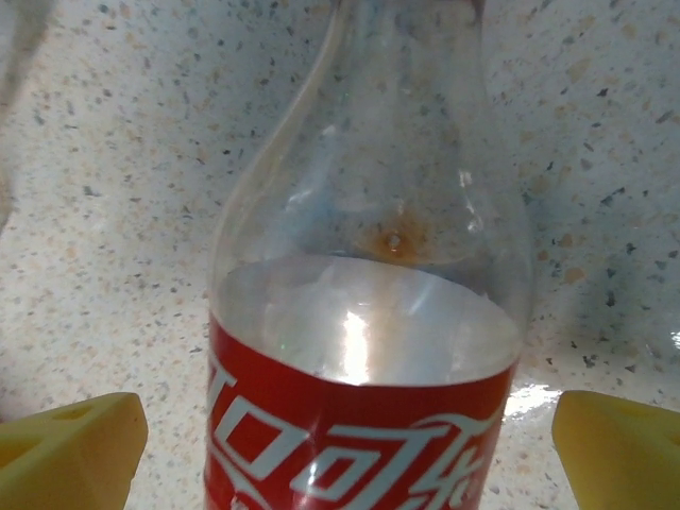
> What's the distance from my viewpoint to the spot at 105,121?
5.4 in
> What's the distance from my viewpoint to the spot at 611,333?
3.9 in
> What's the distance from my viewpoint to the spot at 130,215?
5.6 in
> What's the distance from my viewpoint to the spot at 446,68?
3.9 in
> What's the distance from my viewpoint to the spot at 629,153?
3.6 in
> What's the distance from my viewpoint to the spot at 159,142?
5.2 in
